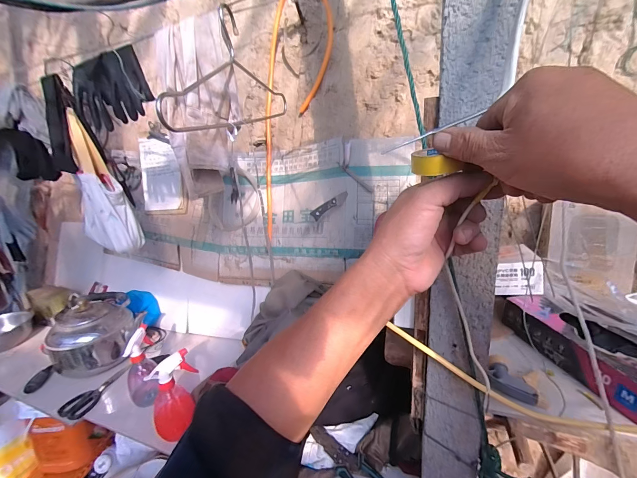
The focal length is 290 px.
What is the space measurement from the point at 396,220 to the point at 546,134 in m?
0.11

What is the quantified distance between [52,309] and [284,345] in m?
1.49

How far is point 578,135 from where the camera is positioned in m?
0.15

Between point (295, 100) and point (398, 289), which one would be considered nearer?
point (398, 289)

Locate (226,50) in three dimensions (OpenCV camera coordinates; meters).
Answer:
(-0.172, -0.353, 0.540)

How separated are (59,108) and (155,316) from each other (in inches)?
29.24

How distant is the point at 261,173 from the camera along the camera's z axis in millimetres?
943

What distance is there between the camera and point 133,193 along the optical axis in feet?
3.87

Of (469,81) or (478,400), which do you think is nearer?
(469,81)

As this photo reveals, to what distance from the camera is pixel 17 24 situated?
145.3 centimetres

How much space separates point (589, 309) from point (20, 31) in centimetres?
244.0

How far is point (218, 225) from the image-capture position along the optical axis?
3.130 ft

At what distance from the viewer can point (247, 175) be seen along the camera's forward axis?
0.95 metres

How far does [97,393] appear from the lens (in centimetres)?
84.3

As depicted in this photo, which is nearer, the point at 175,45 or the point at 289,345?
the point at 289,345

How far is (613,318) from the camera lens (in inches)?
19.39

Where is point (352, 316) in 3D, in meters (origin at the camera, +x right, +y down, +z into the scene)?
(0.030, 0.068, 0.252)

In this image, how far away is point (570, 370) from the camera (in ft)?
1.50

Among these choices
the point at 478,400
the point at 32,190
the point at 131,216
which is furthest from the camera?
the point at 32,190

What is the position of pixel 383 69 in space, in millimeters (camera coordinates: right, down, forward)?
(185, -481, 821)

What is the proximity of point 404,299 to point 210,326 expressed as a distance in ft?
3.18

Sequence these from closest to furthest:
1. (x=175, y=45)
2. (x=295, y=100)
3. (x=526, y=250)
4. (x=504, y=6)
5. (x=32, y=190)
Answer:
(x=504, y=6), (x=175, y=45), (x=526, y=250), (x=295, y=100), (x=32, y=190)

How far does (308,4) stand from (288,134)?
1.359 ft
